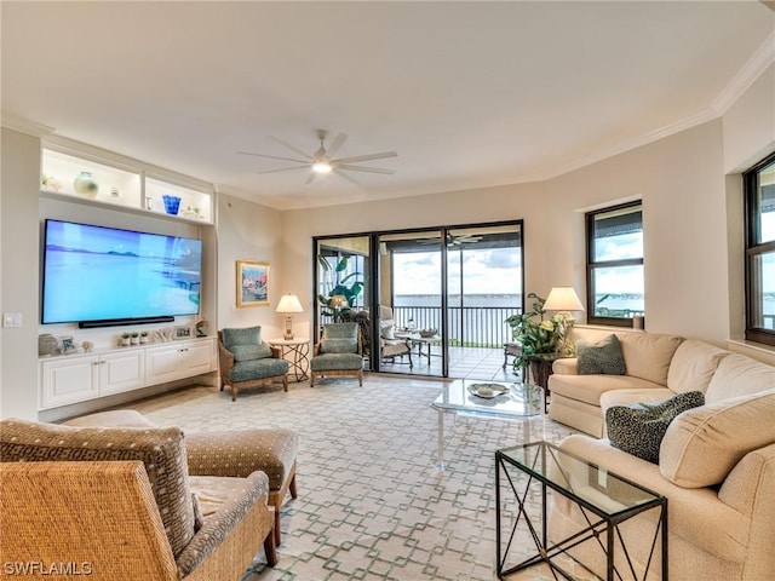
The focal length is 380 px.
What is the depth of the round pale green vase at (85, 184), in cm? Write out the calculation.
Endpoints: (86, 172), (86, 197)
Actual span ≈ 26.1 cm
Apparent span = 197 − 172 = 25 px
Distance from the camera = focal length × actual span ÷ apparent span = 380 × 26.1 ÷ 25 = 396.7 cm
